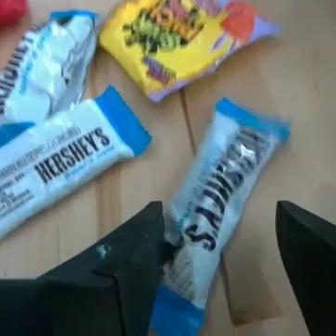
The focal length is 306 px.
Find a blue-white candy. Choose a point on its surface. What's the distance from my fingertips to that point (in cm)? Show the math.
Where the fingertips would meet: at (229, 219), depth ≈ 10.9 cm
Blue-white candy: at (228, 182), depth ≈ 11.1 cm
Ahead = object depth - fingertip depth = 11.1 - 10.9 = 0.2 cm
Right of the fingertips ≈ 0.0 cm
Down from the fingertips ≈ -1.3 cm
Total distance = sqrt(ahead^2 + right^2 + down^2) = sqrt(0.2^2 + 0.0^2 + (-1.3)^2) = 1.3 cm
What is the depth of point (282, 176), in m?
0.126
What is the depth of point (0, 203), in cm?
11.4
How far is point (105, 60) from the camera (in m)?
0.160
